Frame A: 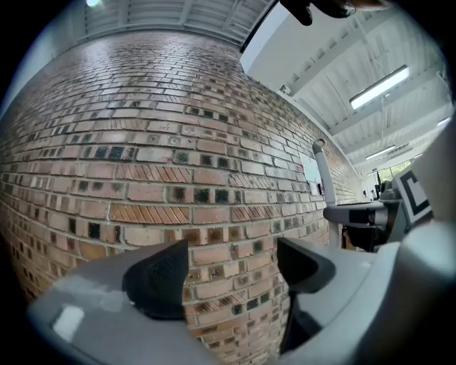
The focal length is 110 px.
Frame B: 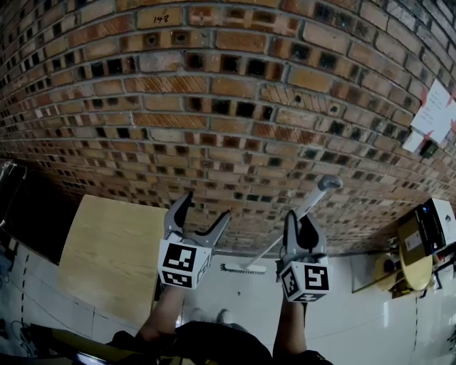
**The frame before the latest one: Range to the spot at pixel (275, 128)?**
61.3 cm

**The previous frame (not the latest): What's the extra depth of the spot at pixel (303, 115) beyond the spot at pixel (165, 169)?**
75.7 cm

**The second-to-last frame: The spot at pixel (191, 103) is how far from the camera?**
39.9 cm

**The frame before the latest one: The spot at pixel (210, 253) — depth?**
28.5 cm

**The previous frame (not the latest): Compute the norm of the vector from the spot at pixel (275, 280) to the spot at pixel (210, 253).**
31.9 cm

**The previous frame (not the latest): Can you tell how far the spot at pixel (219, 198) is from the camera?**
34.4 cm

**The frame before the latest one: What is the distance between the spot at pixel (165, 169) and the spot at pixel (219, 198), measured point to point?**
19.1 cm

